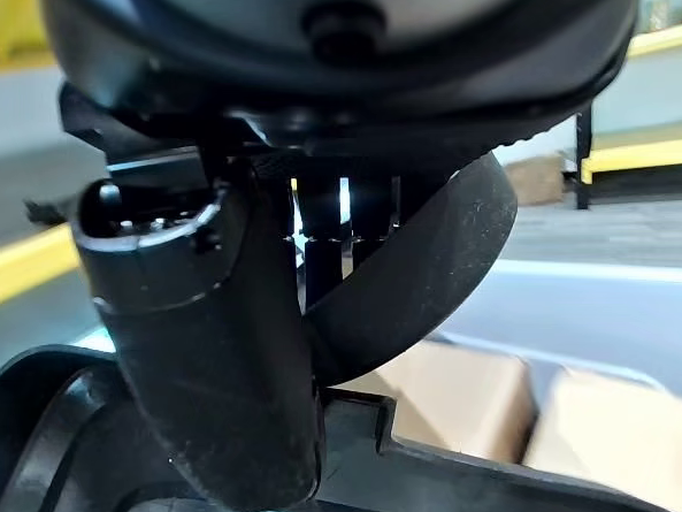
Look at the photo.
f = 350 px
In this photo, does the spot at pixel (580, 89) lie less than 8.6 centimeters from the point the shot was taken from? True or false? True.
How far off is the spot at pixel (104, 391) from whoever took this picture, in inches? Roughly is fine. 6 inches.
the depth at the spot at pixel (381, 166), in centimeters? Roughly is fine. 7 centimeters.
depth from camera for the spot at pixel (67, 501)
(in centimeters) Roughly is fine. 15 centimeters.
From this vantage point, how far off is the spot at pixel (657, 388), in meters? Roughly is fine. 0.24 meters.
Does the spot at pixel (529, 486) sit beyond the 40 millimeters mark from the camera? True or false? True.
